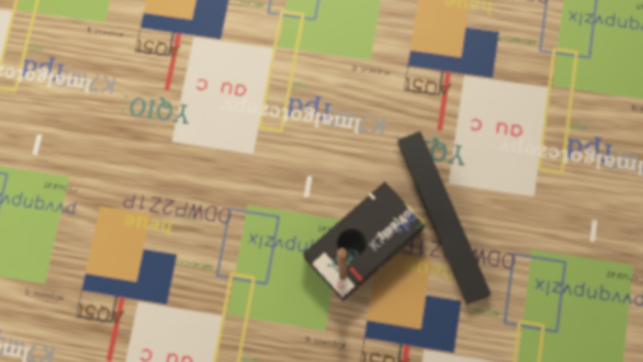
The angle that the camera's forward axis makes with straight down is 16°.
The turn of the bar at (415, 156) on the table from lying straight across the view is 69°.
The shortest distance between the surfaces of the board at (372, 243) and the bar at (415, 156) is 6 millimetres.
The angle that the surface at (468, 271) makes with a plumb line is 90°.
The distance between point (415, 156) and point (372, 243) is 57 millimetres.
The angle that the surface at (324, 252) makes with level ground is 0°.
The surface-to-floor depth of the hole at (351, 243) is 11 millimetres.
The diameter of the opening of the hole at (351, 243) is 16 millimetres.
